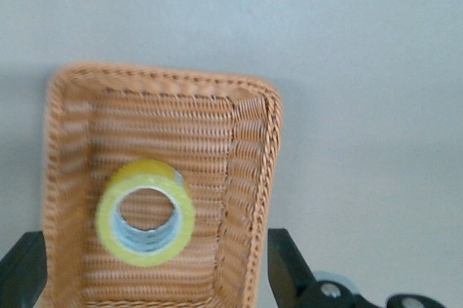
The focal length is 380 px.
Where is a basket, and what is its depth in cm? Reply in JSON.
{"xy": [209, 124], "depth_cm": 44.4}
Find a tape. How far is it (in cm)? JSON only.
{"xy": [135, 246], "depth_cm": 43.2}
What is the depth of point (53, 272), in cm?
41.1
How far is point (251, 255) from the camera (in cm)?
41.9
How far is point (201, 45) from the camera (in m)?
0.436
